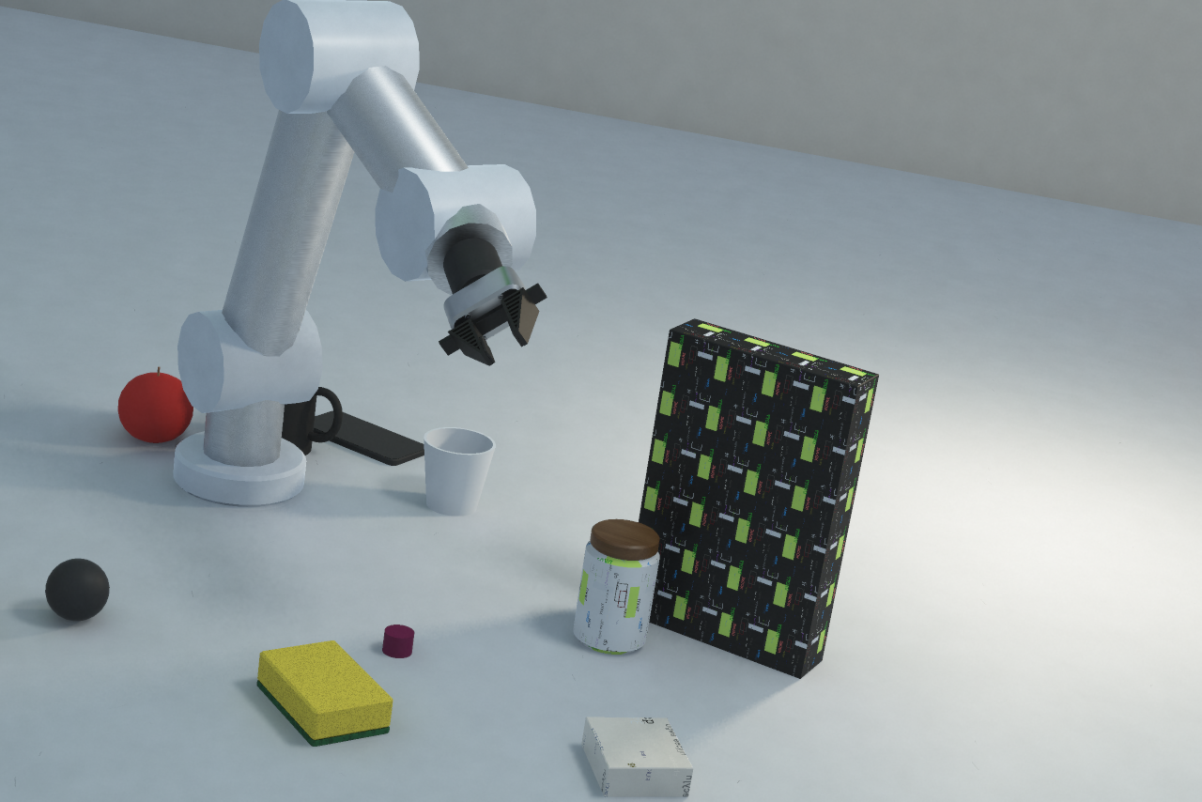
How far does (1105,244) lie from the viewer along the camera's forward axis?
385.1 centimetres

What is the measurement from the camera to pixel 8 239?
2936 millimetres

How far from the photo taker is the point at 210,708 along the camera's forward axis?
178.9 cm

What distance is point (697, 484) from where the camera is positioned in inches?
78.99

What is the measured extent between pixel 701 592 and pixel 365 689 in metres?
0.391

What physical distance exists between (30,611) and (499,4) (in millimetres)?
2565

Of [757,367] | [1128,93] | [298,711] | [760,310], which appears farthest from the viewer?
[1128,93]

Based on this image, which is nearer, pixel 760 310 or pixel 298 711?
pixel 298 711

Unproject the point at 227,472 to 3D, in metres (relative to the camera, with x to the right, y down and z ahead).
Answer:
(-0.390, 0.075, 2.183)

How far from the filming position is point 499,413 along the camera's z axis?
2.564 meters

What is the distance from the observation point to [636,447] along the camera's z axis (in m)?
2.522

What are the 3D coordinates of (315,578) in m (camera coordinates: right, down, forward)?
(-0.282, 0.174, 2.057)

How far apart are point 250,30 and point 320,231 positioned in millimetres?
2403

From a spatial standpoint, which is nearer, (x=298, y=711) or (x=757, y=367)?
(x=298, y=711)

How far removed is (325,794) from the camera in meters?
1.686

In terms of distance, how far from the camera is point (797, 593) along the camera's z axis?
1.980 meters

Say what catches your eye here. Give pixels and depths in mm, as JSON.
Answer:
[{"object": "sponge", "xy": [324, 693], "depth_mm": 1771}, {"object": "jar", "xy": [617, 587], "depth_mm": 1963}]

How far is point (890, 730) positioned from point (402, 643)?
457 millimetres
